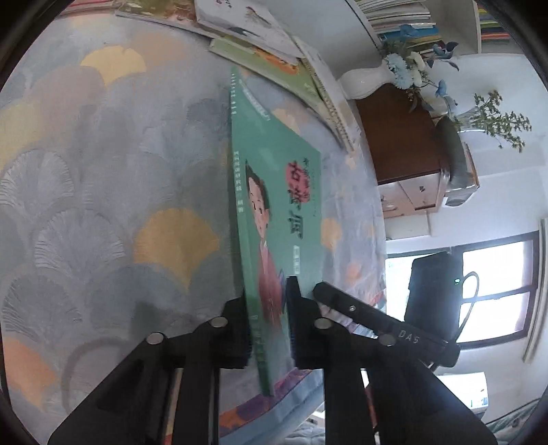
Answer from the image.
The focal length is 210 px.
Query: I need to know which of pixel (386,204) and pixel (157,320) is farther from the camera.
A: pixel (157,320)
B: pixel (386,204)
Result: B
Query: Measure how far pixel (240,168) and pixel (117,317) are from each other.
A: 245 millimetres
B: 114 millimetres
C: 361 millimetres
D: 167 millimetres
Result: B
Query: More than 200 millimetres between the camera and pixel (256,183)?
A: Yes
B: No
Result: B
Query: Say whether pixel (117,317) is located less than 40 millimetres from the camera that shot this.
A: Yes
B: No
Result: B
